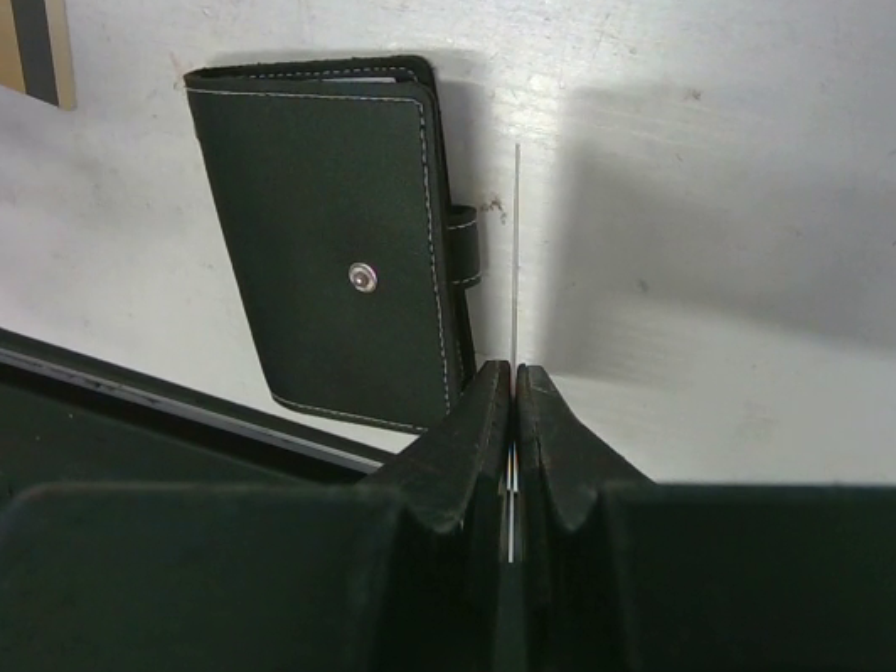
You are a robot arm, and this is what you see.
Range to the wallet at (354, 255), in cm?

approx. 17.9 cm

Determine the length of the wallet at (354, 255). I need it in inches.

approx. 4.3 in

